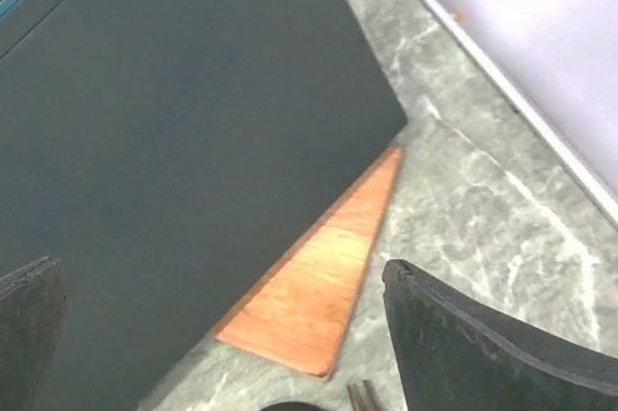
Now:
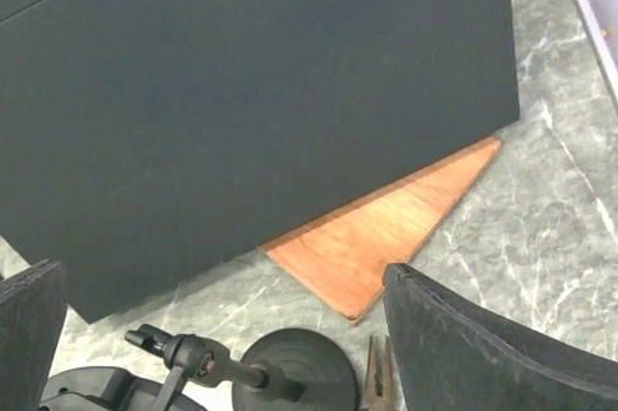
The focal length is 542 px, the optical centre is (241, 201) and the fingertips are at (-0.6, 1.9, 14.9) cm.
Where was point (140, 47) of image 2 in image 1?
[2, 187]
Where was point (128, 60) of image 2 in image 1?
out of view
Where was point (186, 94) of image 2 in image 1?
[71, 215]
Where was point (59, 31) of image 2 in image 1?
out of view
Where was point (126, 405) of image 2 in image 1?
out of view
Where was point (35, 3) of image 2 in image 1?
out of view
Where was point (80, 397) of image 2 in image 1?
out of view
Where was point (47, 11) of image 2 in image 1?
out of view
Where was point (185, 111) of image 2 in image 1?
[77, 232]
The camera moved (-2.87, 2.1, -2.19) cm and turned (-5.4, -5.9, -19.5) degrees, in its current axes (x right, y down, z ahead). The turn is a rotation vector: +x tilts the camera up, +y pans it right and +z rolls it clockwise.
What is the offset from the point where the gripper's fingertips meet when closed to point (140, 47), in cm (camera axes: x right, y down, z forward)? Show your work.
In image 1: (2, 187)
Lens distortion: small
Corrected for the turn = (2, 187) rotated by (5.4, 5.9, 19.5) degrees = (88, 70)
Parallax in x = 88 - 140 = -52 px
Pixels from centre = 88 - 241 = -153 px
Depth = (focal length · move right - pixels from centre · move ahead) / parallax = (542 · (-2.87) - (-153) · (-2.19)) / (-52) = (-1555.54 - 335.07) / (-52) = -1890.61 / (-52) = 36.4 cm
Right of the camera = (x - centre x) · depth / focal length = (140 - 241) · 36.4 / 542 = -6.8 cm
Down from the camera = (y - centre y) · depth / focal length = (47 - 201) · 36.4 / 542 = -10.3 cm
From the fingertips = (right, down, depth) - fingertips = (-6.8, -10.3, 36.4) - (-0.6, 1.9, 14.9) = (-6.2, -12.2, 21.5) cm
Between the fingers? no
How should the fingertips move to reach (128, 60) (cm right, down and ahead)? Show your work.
In image 1: out of view, so can't triangulate
Depth by eye ≈ 36.9 cm
Right of the camera = (x - centre x) · depth / focal length = (128 - 241) · 36.9 / 542 = -7.7 cm
Down from the camera = (y - centre y) · depth / focal length = (60 - 201) · 36.9 / 542 = -9.6 cm
From the fingertips = (right, down, depth) - fingertips = (-7.7, -9.6, 36.9) - (-0.6, 1.9, 14.9) = (-7.1, -11.5, 22.0) cm
Between the fingers? no
